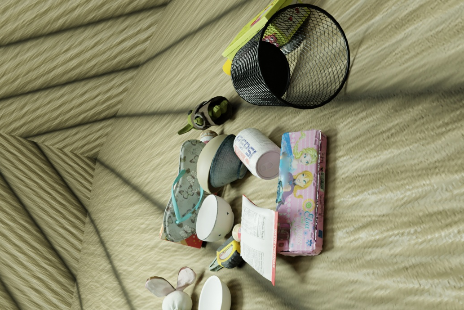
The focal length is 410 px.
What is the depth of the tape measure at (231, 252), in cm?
91.3
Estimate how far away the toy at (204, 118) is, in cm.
120.3
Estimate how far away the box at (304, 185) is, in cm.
73.5
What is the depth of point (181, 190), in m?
1.021
